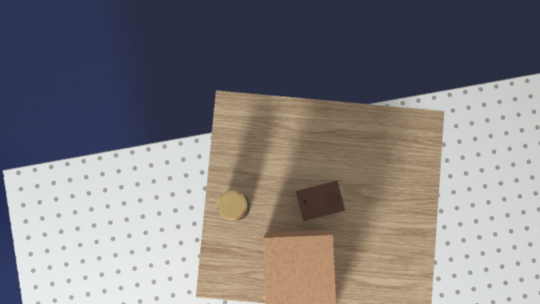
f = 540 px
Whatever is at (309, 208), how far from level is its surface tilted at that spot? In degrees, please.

~0 deg

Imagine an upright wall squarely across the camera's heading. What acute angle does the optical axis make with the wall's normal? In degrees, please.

~83 deg

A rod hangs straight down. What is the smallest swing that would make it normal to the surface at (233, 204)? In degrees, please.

~0 deg

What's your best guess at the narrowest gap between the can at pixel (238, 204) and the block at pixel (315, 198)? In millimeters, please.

~95 millimetres

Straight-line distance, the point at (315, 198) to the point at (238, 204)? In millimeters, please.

~173 millimetres

